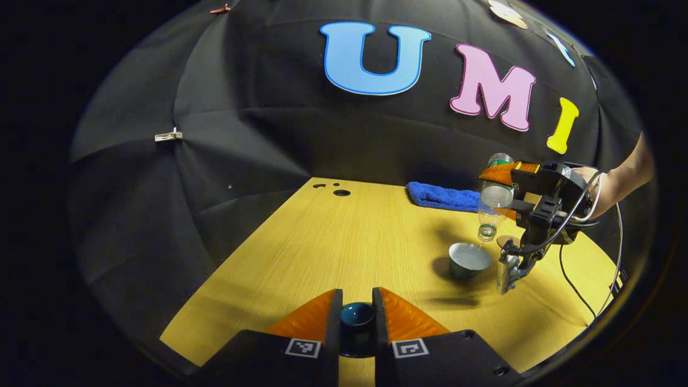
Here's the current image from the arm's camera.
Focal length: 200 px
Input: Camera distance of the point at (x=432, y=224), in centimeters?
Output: The camera is 48.4 cm from the point at (x=432, y=224).
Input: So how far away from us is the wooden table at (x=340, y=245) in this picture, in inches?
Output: Its depth is about 15.4 in.
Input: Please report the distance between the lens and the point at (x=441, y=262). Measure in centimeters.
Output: The depth is 33.4 cm.
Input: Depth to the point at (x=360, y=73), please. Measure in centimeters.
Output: Depth: 49.5 cm.
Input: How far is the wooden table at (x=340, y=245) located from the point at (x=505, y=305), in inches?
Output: Around 13.6 in.
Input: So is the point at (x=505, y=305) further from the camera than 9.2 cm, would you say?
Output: Yep.
